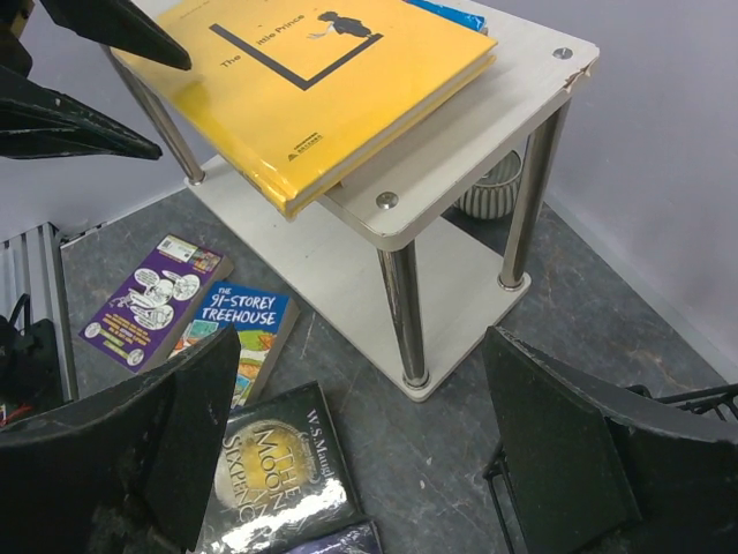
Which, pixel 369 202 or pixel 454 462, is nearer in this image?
pixel 369 202

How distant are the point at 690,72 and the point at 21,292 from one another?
36.31 inches

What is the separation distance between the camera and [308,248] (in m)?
0.593

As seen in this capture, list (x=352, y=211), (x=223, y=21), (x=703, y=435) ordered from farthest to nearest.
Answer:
1. (x=223, y=21)
2. (x=352, y=211)
3. (x=703, y=435)

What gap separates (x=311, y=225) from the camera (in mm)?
613

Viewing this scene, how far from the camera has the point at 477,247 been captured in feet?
1.822

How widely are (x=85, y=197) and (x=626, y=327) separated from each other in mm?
874

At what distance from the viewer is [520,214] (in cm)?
41.1

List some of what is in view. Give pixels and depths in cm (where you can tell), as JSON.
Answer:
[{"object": "thin blue book", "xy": [450, 15]}, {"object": "shelf", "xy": [461, 151], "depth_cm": 25.4}]

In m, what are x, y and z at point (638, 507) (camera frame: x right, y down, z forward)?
(0.041, 0.034, 0.067)

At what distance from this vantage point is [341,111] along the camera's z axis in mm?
232

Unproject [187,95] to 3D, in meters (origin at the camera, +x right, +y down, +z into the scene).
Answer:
(-0.105, -0.107, 0.263)

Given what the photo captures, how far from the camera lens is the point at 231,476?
48.6 centimetres

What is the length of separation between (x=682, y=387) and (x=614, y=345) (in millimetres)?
79

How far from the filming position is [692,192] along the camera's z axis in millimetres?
464

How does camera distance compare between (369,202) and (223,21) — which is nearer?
(369,202)

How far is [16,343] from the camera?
63.9 centimetres

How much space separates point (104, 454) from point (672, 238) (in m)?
0.599
